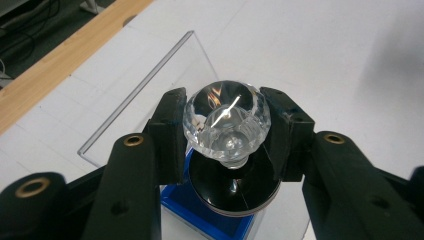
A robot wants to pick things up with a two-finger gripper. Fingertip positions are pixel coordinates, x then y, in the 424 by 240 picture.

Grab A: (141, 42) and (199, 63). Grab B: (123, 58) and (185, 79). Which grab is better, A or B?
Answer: A

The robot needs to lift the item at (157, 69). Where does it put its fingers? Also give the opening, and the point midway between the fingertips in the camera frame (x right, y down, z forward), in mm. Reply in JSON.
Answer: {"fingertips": [[143, 48], [212, 61]], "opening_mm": 84, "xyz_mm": [-39, -72, 237]}

